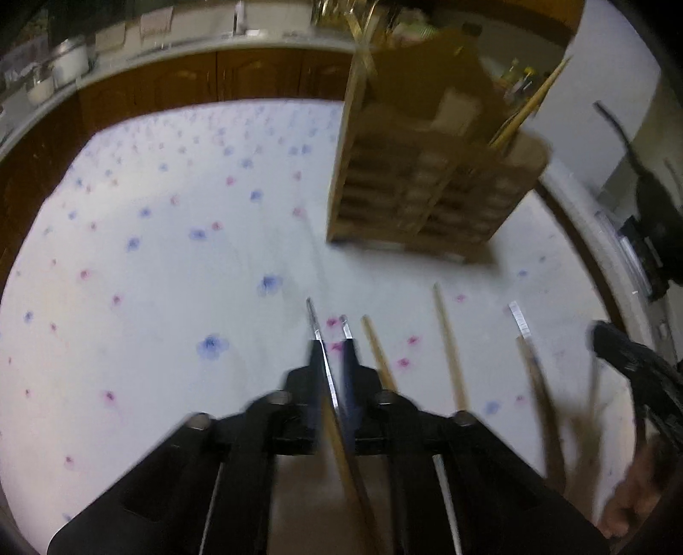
How far is the point at (313,242) beyond the point at (208,282) as seen from the camera in cm? Answer in a sentence.
The gap is 3.4 centimeters.
If you stretched a string from the point at (268,311) straight to the point at (313,242), how long would it be in cm? Answer in a sentence.
I get 6.8 centimeters.
The point at (448,194) or the point at (269,125), which one's closer? Tell me briefly.
The point at (448,194), I think.
Along the viewing direction, how far away is the point at (182,387) in cm? Answer in a sentence.
I'd estimate 13.2 centimeters.
need distance the point at (448,194) to the point at (182,387)
Measure in cm. Tell me briefly.
Just about 21.3 centimeters.
